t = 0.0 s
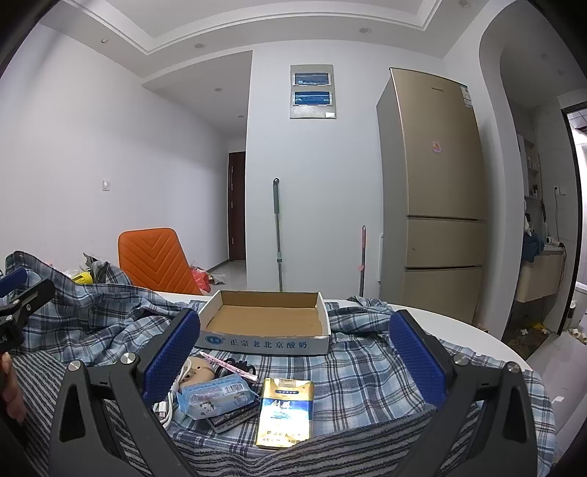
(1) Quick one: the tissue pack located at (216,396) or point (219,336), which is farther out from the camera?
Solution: point (219,336)
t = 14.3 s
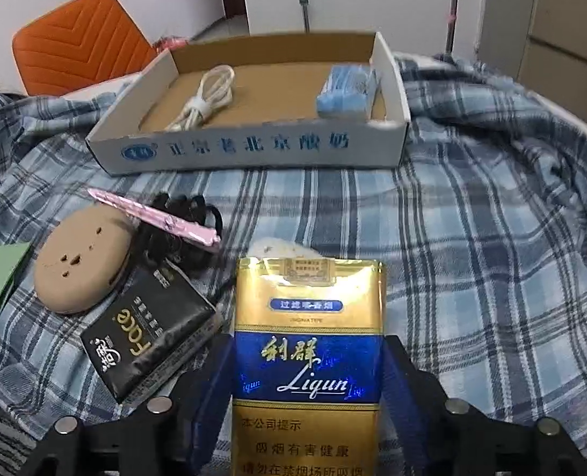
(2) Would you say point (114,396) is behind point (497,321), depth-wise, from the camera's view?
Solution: no
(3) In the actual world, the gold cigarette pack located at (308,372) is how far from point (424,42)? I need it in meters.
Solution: 1.40
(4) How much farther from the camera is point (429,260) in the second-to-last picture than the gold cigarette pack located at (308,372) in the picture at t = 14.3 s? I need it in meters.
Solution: 0.85
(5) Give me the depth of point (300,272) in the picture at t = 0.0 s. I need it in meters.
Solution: 1.56
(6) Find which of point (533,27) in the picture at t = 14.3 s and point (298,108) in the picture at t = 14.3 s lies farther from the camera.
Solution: point (533,27) in the picture at t = 14.3 s
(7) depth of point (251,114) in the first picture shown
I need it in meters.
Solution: 1.46
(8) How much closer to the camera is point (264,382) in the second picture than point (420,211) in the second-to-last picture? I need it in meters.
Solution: 0.83
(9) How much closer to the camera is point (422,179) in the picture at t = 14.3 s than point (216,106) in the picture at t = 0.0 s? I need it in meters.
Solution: 2.37
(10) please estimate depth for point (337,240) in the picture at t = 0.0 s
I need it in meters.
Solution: 1.51
